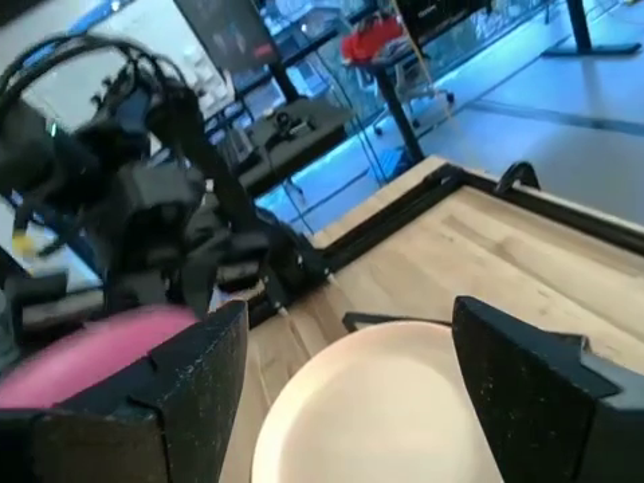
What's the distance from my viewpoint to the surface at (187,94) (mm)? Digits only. 598
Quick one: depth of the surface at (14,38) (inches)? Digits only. 111.3
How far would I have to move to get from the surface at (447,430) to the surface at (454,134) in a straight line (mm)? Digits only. 3184
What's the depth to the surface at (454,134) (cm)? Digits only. 321.0
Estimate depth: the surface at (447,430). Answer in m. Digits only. 0.286
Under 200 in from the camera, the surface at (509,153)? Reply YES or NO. YES
